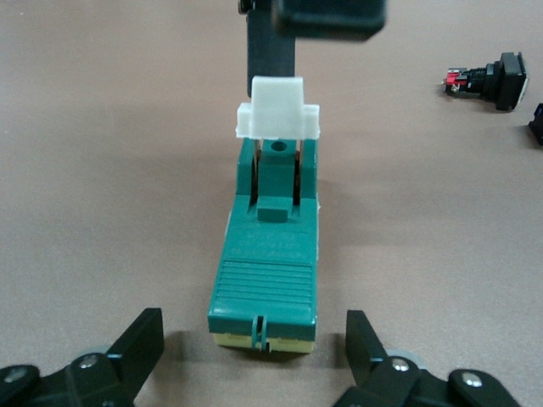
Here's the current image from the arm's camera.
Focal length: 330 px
**Question:** farther from camera: the surface at [77, 362] or the surface at [38, 165]? Return JSON.
**Answer:** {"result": "surface at [38, 165]"}

**Question:** Judging by depth only, is the surface at [402, 109] nearer to the viewer than the surface at [525, 179]? Return JSON.
**Answer:** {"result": false}

**Question:** Measure how far the surface at [321, 89] and the surface at [365, 136] are from each other. (Unit: mm) Return JSON.
**Answer:** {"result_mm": 89}

